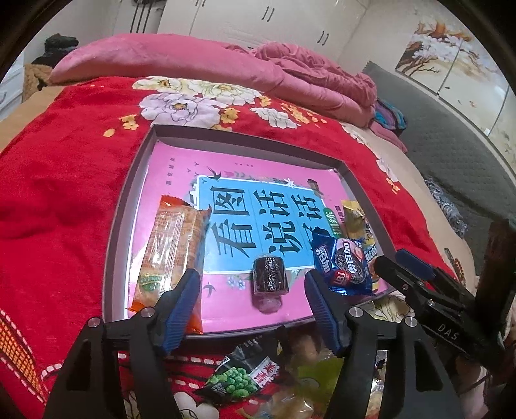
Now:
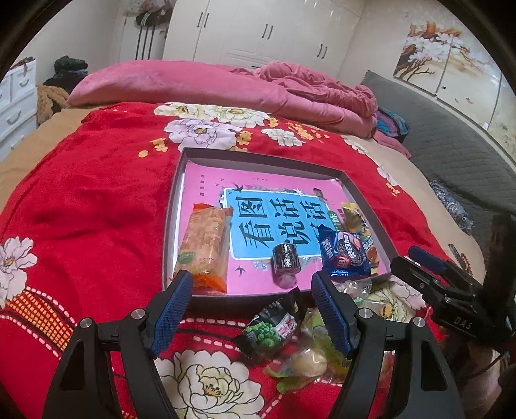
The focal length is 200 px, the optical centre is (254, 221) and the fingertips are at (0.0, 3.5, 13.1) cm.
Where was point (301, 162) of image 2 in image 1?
[295, 147]
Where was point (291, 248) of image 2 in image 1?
[277, 263]
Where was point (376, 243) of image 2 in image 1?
[379, 252]
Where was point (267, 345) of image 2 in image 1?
[240, 396]
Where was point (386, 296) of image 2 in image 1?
[384, 315]
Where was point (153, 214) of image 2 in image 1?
[105, 208]
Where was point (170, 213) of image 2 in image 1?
[123, 206]
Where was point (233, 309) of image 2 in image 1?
[197, 344]
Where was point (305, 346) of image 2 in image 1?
[288, 393]
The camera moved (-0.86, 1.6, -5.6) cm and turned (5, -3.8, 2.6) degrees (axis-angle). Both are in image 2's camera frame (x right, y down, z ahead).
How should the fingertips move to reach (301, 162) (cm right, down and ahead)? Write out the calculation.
Same point in image 1: (295, 147)
Lens distortion: small
Corrected for the turn = (295, 147) rotated by (-5, 3.8, -2.6) degrees = (305, 163)
Disparity in x = 305 − 301 = 4 px, too small to triangulate
Estimated depth ≈ 33.8 cm
Right of the camera ≈ 8.4 cm
Down from the camera ≈ -10.5 cm
Offset = (right, down, depth) − fingertips = (8.4, -10.5, 33.8) − (0.0, 3.5, 13.1) = (8.4, -14.0, 20.7) cm
Between the fingers? no
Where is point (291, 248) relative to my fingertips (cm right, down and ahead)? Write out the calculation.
Same point in image 1: (277, 263)
Lens distortion: small
Corrected for the turn = (277, 263) rotated by (-5, 3.8, -2.6) degrees = (294, 281)
Disparity in y = 281 − 248 = 33 px
Pixels from centre = 281 − 221 = 60 px
Depth = (focal length × move down − pixels from centre × move ahead) ÷ disparity = (200 × 1.6 − 60 × (-5.6)) ÷ 33 = (320 − (-336)) ÷ 33 = 656 ÷ 33 = 19.9 cm
Right of the camera ≈ 3.8 cm
Down from the camera ≈ 2.8 cm
Offset = (right, down, depth) − fingertips = (3.8, 2.8, 19.9) − (0.0, 3.5, 13.1) = (3.8, -0.7, 6.8) cm
Between the fingers? no
